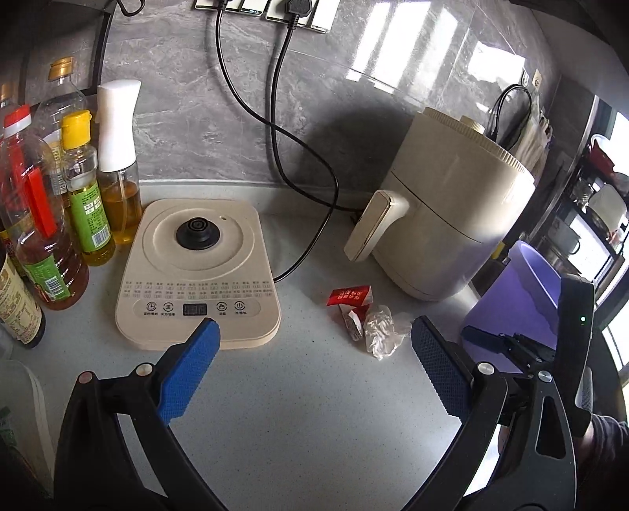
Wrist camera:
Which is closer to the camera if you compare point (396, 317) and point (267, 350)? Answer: point (267, 350)
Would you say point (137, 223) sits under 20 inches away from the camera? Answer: yes
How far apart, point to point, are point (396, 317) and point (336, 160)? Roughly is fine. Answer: 10 inches
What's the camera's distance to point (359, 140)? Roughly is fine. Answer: 15 inches
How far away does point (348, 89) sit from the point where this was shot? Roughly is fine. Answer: 12 inches
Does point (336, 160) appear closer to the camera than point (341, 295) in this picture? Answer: no
